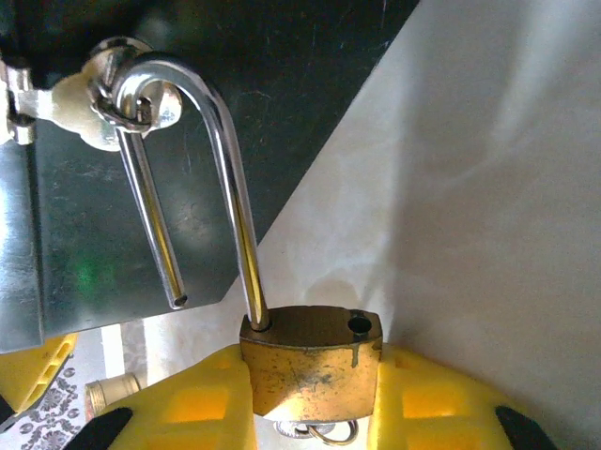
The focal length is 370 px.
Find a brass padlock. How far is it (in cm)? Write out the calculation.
Pixel: (315, 356)
Endpoints: (247, 364), (377, 364)
Size in pixels = 377 − 247 = 130 px
True size ≈ 2.9 cm
Distance = focal length × true size / size in pixels = 370 × 2.9 / 130 = 8.3 cm
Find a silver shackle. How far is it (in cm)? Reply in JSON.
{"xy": [151, 67], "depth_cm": 6.6}
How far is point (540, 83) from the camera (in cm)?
6.3
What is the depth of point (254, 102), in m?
0.09
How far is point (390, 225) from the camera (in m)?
0.09
